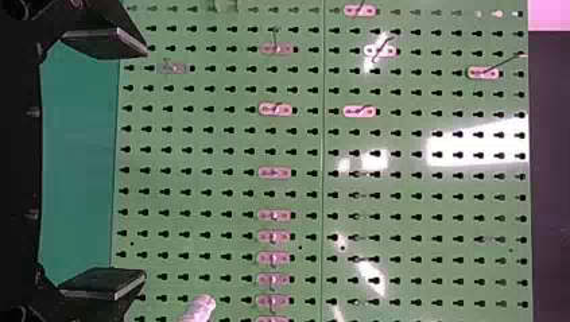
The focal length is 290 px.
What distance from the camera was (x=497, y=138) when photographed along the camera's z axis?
2.283 ft

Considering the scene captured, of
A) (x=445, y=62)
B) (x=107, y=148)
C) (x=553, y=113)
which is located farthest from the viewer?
(x=553, y=113)

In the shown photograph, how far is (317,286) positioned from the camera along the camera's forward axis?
67.9 cm

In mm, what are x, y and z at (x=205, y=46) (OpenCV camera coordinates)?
(-194, -280, 708)

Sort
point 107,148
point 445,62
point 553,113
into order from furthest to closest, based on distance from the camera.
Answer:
point 553,113
point 445,62
point 107,148

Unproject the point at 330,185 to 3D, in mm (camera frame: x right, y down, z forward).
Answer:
(109, 58, 691)

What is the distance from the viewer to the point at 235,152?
2.279 ft

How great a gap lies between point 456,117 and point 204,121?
0.61m

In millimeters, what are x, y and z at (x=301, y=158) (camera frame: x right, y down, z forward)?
(38, -6, 694)

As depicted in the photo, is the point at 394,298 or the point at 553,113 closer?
the point at 394,298

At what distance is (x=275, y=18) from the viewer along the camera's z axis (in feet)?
2.33

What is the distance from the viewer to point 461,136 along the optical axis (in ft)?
2.32

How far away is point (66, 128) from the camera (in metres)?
0.54

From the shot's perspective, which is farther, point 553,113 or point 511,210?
point 553,113

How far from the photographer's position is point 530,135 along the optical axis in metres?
0.76

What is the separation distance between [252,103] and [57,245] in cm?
48.1

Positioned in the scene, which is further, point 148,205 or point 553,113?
point 553,113

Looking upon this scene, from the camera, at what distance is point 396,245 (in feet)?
2.24

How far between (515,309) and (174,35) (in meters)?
1.04

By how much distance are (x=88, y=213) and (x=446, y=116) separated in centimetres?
83.6

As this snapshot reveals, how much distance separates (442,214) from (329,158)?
0.30m

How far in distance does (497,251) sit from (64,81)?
3.253ft

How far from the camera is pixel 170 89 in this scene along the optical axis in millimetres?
725
